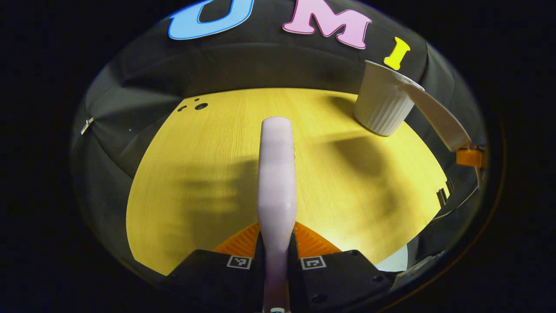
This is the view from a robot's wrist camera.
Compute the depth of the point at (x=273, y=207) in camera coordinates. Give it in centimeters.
9.9 cm.

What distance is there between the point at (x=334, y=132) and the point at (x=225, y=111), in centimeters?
34.8 cm.

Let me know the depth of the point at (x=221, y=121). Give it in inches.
14.8 in.

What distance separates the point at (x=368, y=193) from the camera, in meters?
0.233 m.

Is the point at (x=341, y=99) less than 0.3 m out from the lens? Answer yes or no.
No.

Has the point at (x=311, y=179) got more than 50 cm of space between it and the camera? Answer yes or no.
No.

